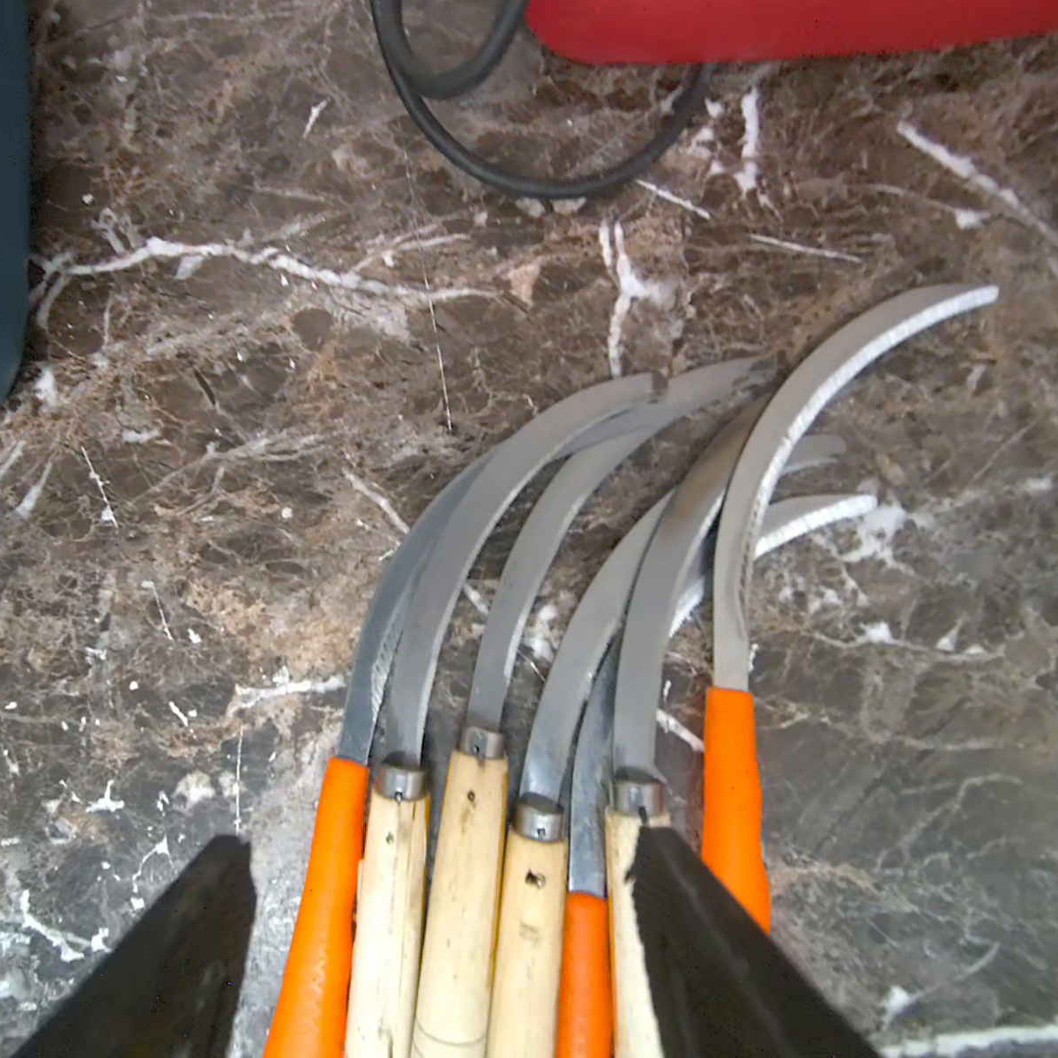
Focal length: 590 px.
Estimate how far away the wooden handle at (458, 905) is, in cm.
19.4
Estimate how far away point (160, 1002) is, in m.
0.067
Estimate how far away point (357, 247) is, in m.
0.238
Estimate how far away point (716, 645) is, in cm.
20.3
